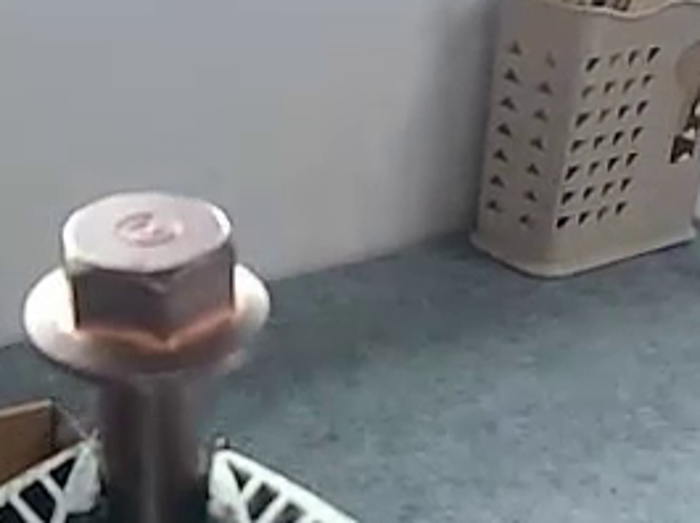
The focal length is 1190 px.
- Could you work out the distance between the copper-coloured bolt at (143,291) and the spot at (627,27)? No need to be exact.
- Roughly 62 centimetres
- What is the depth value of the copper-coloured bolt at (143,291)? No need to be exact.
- Roughly 10 centimetres
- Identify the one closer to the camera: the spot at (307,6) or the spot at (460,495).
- The spot at (460,495)
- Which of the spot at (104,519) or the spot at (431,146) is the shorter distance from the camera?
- The spot at (104,519)
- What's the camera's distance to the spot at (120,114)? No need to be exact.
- Roughly 57 centimetres
